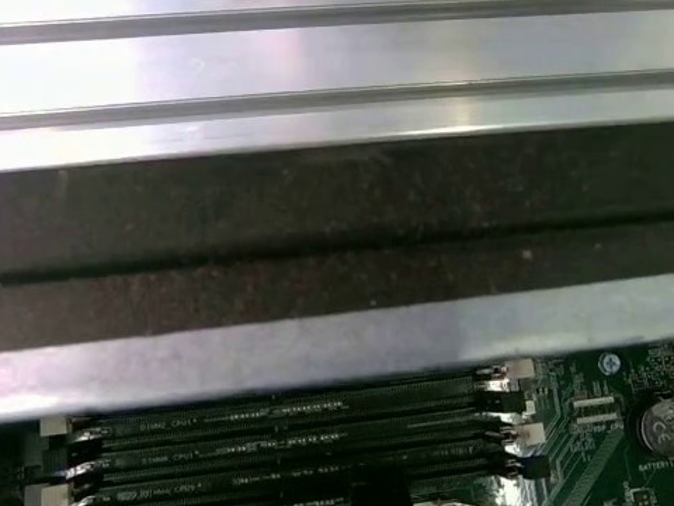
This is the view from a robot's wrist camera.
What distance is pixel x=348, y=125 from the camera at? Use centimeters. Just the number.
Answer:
23.7
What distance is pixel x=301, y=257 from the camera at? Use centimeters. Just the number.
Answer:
4.3
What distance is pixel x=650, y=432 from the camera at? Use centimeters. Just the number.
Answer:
18.5
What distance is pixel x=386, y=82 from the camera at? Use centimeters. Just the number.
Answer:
24.2
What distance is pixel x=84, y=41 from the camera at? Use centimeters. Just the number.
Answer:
23.6
